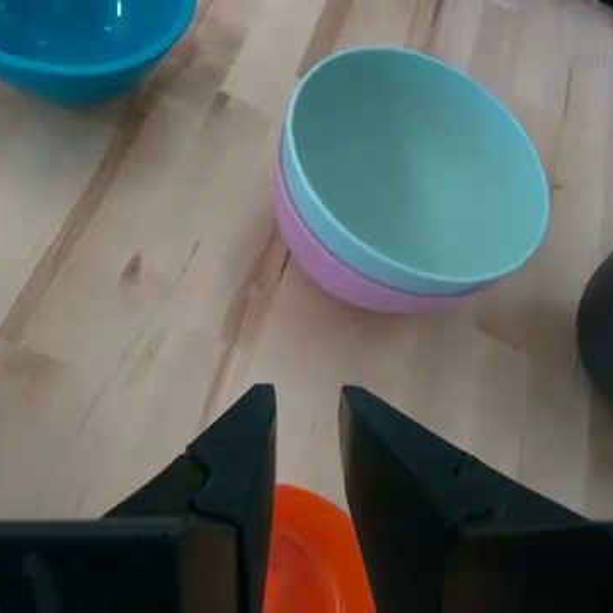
Moving straight along its axis, the tool tip reaches the level of the blue bowl at (70,50) after 31 cm.
The gripper is lined up with the blue bowl at (70,50) once it moves 14 cm left and 9 cm up.
Lining my fingers up with the pink bowl at (339,280) takes a sideways move of 3 cm right.
Depth-wise, along the approach, the pink bowl at (339,280) lies in front of the fingers by 18 cm.
